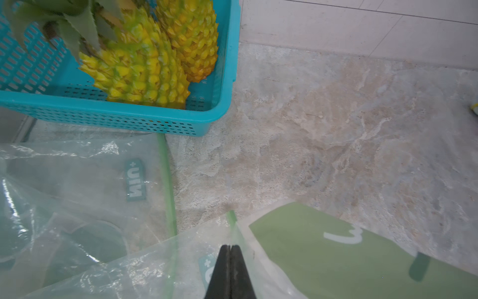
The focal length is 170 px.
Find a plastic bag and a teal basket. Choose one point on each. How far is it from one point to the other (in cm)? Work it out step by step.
Plastic bag: pixel (87, 204), depth ≈ 23.5 cm
Teal basket: pixel (47, 89), depth ≈ 28.6 cm
Gap in the image plane ≈ 20.5 cm
Depth gap = 28.6 - 23.5 = 5.1 cm
Distance = sqrt(gap in the image plane^2 + depth gap^2) = sqrt(20.5^2 + 5.1^2) = 21.1 cm
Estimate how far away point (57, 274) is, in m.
0.206
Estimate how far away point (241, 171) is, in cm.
27.1
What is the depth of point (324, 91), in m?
0.342
